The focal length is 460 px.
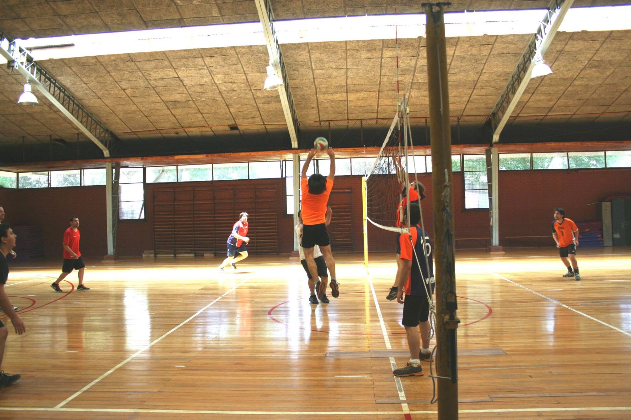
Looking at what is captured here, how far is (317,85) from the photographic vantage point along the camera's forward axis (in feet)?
44.8

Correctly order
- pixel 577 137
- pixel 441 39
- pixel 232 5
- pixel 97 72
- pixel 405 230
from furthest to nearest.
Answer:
pixel 577 137 → pixel 97 72 → pixel 232 5 → pixel 405 230 → pixel 441 39

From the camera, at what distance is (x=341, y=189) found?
17.2 metres

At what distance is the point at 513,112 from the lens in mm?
14875

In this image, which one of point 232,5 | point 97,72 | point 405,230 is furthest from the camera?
point 97,72

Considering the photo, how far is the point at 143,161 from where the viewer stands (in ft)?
53.7

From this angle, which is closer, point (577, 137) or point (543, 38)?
point (543, 38)

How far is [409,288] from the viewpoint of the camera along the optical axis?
145 inches

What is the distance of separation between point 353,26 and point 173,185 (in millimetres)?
9807

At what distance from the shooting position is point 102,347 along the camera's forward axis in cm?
496

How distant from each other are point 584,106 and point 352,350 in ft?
45.6

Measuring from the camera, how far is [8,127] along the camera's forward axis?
52.0 feet

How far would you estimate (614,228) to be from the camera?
16.4m

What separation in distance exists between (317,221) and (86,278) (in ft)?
26.7

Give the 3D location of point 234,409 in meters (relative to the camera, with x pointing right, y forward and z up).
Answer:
(-0.57, 3.20, -1.40)

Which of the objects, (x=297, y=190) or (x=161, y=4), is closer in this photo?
(x=161, y=4)

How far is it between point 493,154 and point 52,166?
1593cm

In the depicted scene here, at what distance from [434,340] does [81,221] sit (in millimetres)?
16962

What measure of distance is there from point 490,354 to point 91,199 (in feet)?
57.6

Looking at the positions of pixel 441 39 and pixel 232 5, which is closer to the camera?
pixel 441 39

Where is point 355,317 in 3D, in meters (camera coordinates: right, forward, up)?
(0.53, 6.07, -1.43)

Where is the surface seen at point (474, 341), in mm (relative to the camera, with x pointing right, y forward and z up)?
(1667, 4770, -1375)

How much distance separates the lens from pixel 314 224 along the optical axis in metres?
5.95
